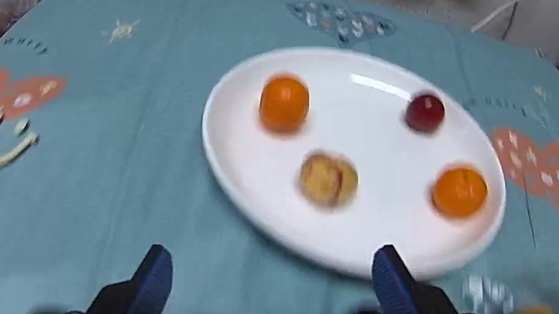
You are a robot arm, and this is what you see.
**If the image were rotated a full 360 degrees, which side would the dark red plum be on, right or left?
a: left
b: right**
b

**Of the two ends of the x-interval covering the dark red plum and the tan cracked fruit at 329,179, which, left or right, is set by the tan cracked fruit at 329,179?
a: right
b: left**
b

